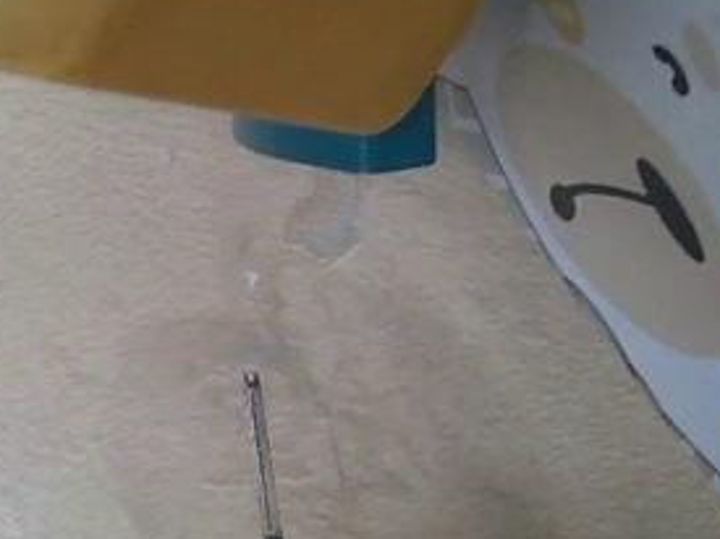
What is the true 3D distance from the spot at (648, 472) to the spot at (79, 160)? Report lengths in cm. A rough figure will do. 8 cm
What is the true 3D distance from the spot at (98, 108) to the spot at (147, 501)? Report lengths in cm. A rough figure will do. 5 cm
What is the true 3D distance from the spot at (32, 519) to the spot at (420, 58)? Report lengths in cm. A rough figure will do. 8 cm
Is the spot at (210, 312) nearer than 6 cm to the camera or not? No.
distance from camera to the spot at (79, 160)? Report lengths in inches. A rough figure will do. 5 in, roughly.
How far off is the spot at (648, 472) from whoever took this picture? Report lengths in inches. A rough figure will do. About 5 in.
